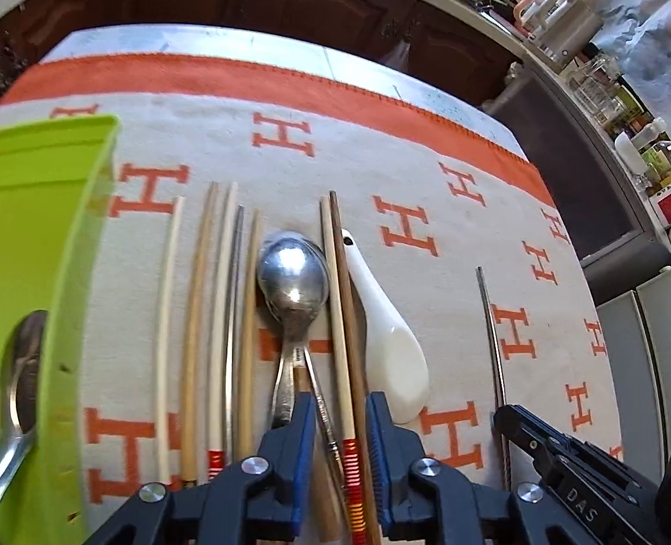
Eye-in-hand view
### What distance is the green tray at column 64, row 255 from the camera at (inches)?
about 4 in

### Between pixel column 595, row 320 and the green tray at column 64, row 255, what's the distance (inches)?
about 19 in

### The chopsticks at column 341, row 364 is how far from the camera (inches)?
about 7 in

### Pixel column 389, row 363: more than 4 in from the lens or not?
yes

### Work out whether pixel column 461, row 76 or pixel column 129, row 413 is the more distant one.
pixel column 461, row 76

